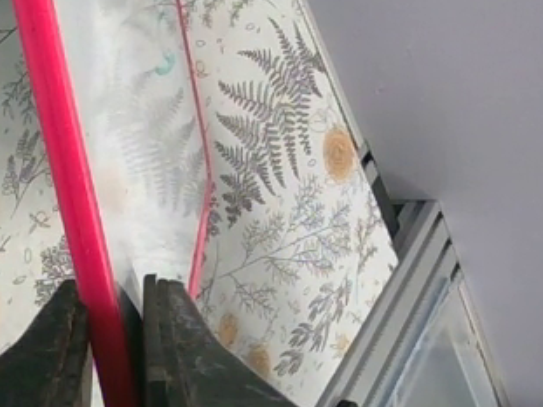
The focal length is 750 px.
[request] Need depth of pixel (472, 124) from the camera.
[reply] around 63.7 cm
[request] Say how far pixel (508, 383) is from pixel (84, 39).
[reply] around 77.3 cm
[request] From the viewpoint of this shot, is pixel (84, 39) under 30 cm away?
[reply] yes
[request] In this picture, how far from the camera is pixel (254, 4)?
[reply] around 49.6 cm
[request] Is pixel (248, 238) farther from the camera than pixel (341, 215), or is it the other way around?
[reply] pixel (341, 215)
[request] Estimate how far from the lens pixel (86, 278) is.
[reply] around 12.1 cm
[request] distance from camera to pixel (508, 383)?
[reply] around 82.5 cm
